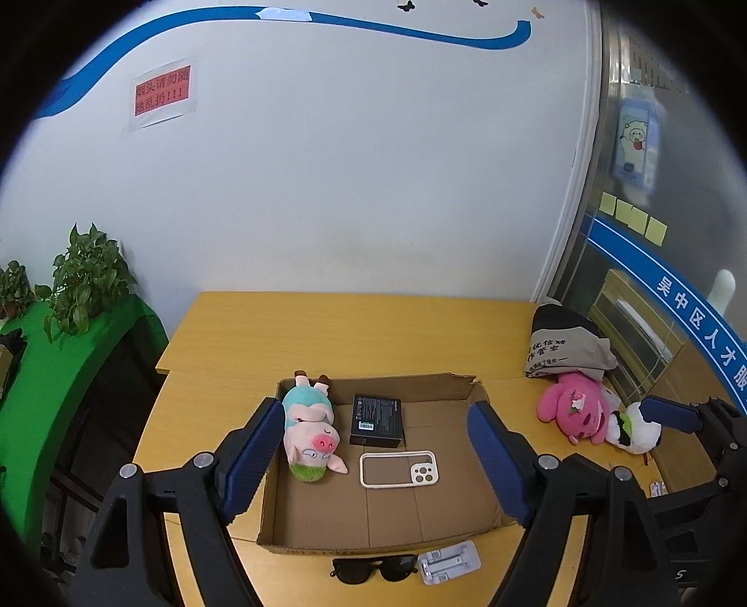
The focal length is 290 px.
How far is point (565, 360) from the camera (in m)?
0.651
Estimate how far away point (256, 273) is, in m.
0.935
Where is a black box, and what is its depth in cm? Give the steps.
Location: (377, 419)
Endpoints: (351, 419), (402, 424)
Span in pixels = √((402 - 351)² + (424 - 419)²) = 51 px
Real span ≈ 10.3 cm
Distance from the camera = focal length × real span / span in pixels = 290 × 10.3 / 51 = 58.6 cm
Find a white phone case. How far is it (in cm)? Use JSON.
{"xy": [398, 468], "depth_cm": 51.1}
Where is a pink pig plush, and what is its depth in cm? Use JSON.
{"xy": [311, 430], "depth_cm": 46.4}
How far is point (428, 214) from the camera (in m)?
0.841
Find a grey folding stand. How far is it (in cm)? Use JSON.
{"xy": [449, 561], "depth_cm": 34.8}
